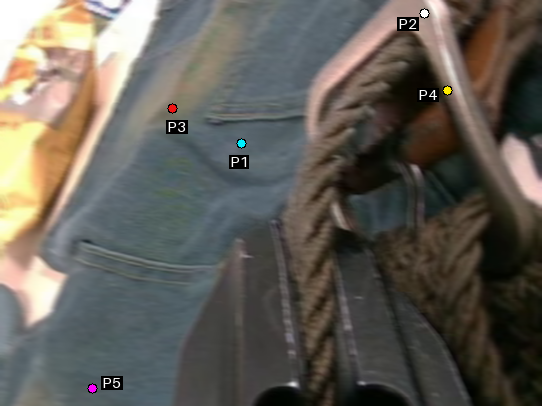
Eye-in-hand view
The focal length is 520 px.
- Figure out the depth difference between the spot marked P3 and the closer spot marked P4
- about 24.5 cm
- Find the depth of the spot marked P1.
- about 24.1 cm
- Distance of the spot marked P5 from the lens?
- about 22.9 cm
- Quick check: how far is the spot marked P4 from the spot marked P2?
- about 1.3 cm
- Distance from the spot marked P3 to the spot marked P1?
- about 9.9 cm
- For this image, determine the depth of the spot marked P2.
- about 7.9 cm
